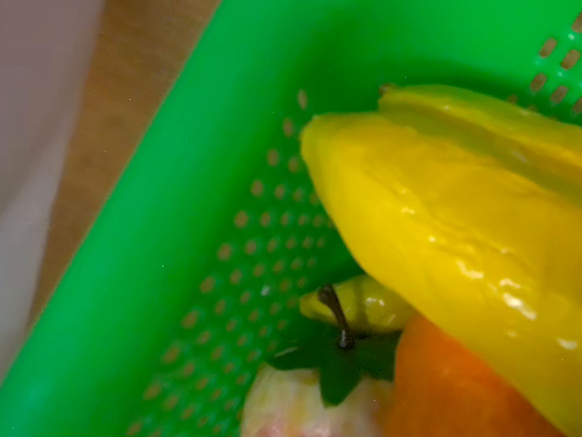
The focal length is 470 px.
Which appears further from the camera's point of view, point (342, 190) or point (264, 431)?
point (264, 431)

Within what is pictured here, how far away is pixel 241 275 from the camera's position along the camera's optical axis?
12.4 cm

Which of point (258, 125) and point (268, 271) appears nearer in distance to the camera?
point (258, 125)

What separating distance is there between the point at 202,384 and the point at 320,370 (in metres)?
0.034

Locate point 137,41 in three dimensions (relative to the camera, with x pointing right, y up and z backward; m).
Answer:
(-0.058, 0.066, -0.206)

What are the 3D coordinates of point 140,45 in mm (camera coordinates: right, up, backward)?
(-56, 64, -206)

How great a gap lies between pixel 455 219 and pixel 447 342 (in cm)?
3.3

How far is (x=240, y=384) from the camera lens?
0.150m

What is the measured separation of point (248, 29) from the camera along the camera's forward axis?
0.329 feet

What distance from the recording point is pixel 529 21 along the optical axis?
109mm

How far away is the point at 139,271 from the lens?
3.78 inches

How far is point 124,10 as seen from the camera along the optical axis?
8.24 inches

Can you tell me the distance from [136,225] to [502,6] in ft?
0.314

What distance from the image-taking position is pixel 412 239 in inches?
3.64

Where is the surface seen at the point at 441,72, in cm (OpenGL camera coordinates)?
(4.4, 4.0, -12.9)

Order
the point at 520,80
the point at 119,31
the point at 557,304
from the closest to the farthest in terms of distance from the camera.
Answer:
the point at 557,304
the point at 520,80
the point at 119,31

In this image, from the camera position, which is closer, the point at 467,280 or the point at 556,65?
the point at 467,280

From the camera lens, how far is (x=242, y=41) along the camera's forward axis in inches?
3.94

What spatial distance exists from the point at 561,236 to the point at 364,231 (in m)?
0.040

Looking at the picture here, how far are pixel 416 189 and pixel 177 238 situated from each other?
48 mm

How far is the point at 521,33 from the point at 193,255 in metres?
0.095

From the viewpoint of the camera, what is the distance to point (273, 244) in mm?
130

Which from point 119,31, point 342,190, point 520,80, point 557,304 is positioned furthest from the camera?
point 119,31
